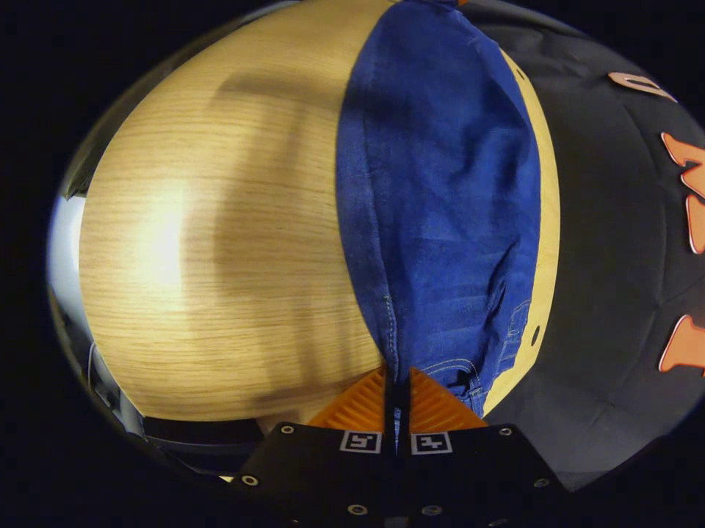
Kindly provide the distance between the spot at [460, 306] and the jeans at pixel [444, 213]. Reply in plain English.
That's roughly 73 millimeters.
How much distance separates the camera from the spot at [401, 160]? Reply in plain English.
Looks like 107 millimeters.
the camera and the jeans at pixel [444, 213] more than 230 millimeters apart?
no
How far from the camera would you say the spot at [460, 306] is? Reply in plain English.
I'd estimate 145 millimeters.
